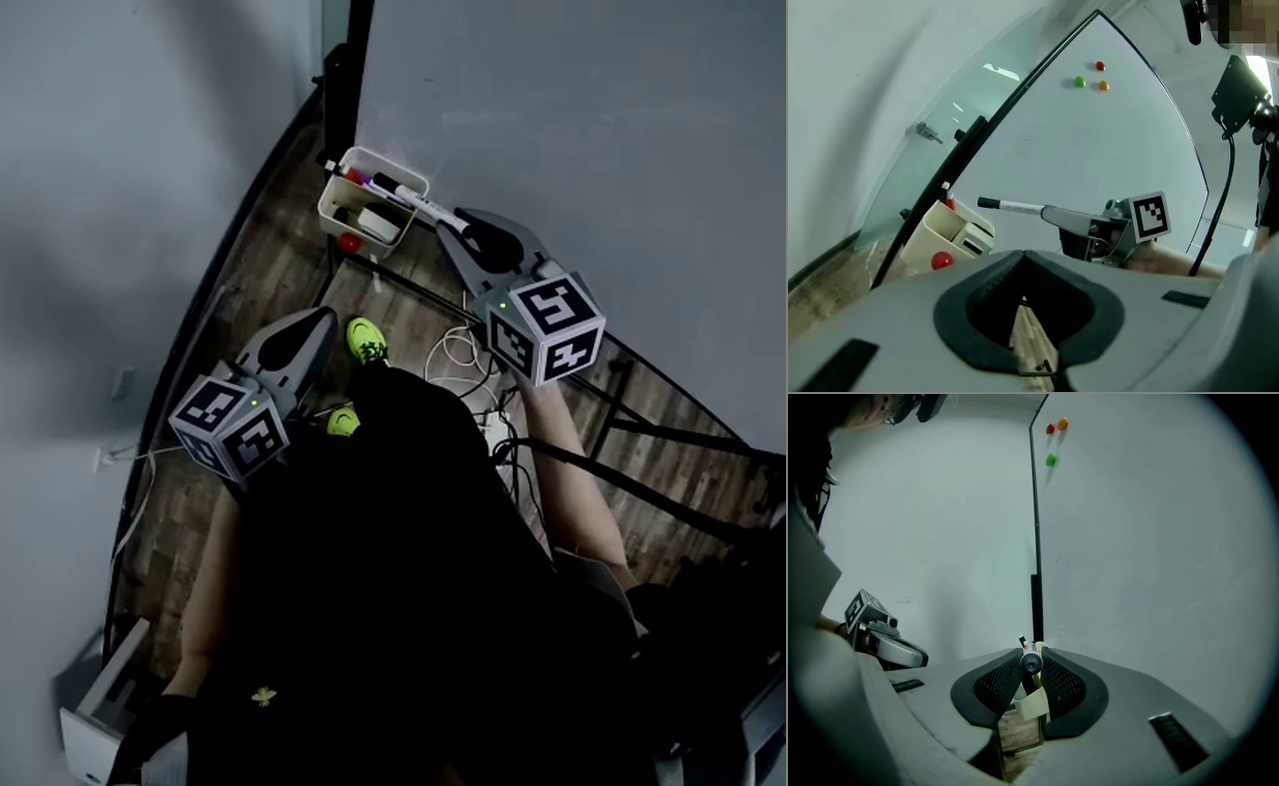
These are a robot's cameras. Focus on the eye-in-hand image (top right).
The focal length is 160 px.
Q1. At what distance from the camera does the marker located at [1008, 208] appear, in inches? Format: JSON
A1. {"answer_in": 10.0}

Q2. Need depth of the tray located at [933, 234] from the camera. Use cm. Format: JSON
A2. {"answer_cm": 19.6}

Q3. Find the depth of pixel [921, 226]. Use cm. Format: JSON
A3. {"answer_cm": 19.0}

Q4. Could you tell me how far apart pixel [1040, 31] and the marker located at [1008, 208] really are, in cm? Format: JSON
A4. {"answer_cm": 166.2}

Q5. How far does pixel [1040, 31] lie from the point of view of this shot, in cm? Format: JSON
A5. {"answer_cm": 96.2}

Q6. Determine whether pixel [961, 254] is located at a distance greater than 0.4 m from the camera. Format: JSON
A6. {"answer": false}

